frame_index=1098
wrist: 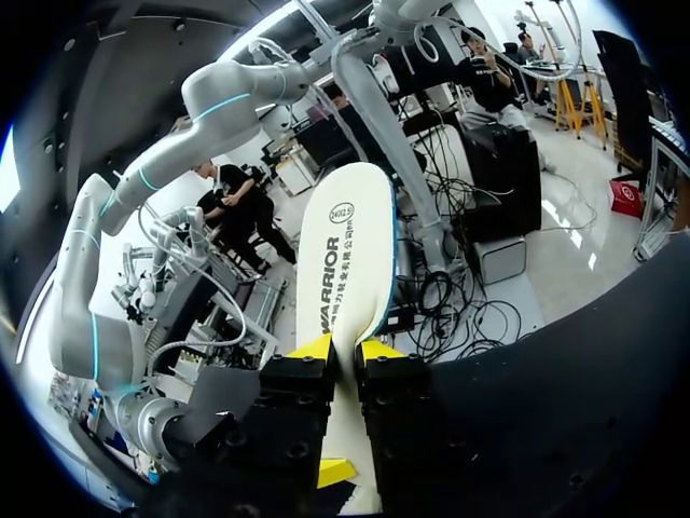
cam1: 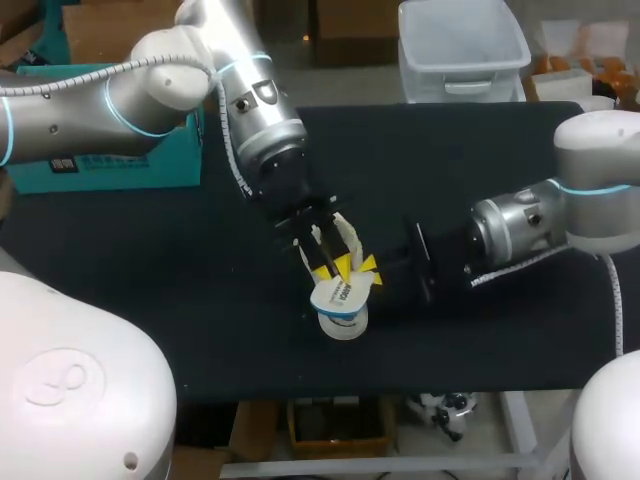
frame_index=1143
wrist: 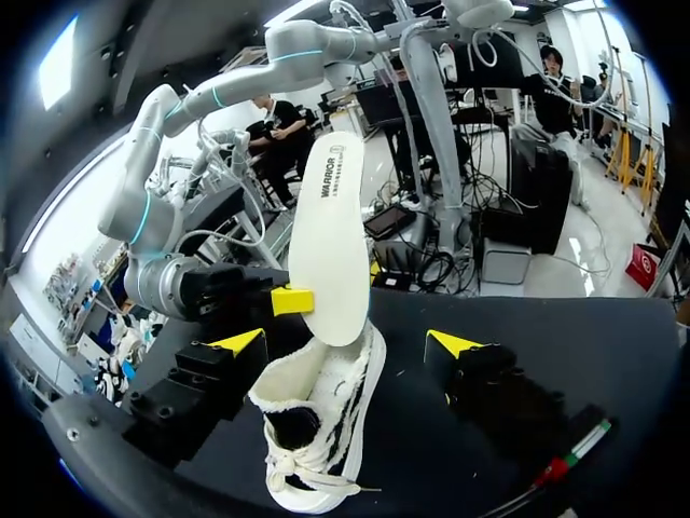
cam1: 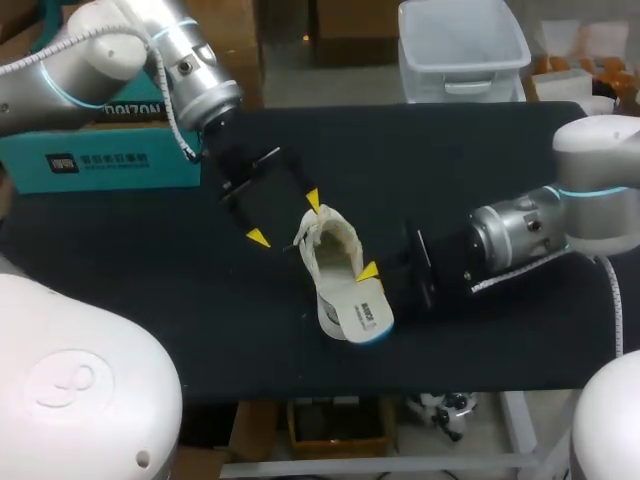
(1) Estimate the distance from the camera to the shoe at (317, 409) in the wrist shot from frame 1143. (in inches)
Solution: It's roughly 5.5 inches from the lens.
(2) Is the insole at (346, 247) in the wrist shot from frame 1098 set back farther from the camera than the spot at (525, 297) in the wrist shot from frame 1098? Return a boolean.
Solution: False
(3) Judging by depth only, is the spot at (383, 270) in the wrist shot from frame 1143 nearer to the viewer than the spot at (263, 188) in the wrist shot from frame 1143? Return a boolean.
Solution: True
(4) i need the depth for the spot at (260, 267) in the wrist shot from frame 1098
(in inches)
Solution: 97.4 inches.
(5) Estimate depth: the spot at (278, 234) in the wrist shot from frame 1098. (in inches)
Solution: It's about 83.0 inches away.
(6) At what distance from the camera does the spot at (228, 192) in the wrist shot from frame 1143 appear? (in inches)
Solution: I'd estimate 51.0 inches.
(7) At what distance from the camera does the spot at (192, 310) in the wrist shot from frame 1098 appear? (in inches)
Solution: About 38.5 inches.
